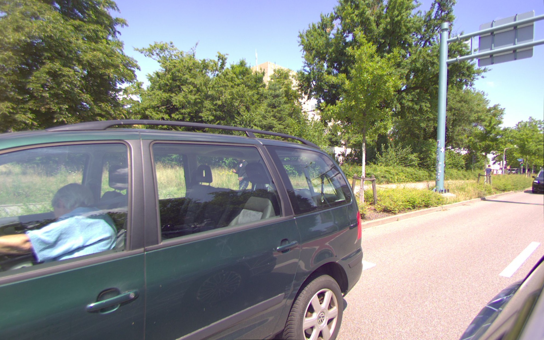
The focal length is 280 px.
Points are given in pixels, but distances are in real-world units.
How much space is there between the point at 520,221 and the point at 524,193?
12.6 meters

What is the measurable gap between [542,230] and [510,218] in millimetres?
1748

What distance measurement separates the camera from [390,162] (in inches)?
878

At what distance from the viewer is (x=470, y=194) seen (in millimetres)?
13108

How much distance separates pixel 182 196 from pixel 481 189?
54.7 feet

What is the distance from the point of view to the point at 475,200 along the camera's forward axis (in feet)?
42.3

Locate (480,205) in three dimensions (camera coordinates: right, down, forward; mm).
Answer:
(8782, 1526, 11617)

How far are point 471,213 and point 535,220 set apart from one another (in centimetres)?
154

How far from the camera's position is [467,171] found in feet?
107

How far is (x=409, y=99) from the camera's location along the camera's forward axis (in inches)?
924

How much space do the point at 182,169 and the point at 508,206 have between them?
1401 cm

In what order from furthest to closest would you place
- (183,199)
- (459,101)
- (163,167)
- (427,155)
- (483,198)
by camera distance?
(459,101) > (427,155) > (483,198) > (183,199) > (163,167)

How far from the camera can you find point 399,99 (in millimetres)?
23558

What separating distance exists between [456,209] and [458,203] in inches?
64.4

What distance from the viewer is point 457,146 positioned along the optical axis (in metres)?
39.8

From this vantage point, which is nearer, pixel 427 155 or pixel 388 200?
pixel 388 200

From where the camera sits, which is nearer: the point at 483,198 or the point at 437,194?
the point at 437,194

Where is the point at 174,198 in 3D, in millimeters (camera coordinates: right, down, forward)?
(-977, 318, 2946)

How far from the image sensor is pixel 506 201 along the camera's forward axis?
12.8 m

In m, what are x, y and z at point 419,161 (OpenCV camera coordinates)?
(12.95, -0.44, 24.12)

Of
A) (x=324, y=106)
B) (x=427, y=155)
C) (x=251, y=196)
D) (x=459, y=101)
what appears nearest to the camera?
(x=251, y=196)

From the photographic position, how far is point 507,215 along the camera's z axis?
9008mm

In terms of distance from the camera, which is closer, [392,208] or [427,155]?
[392,208]
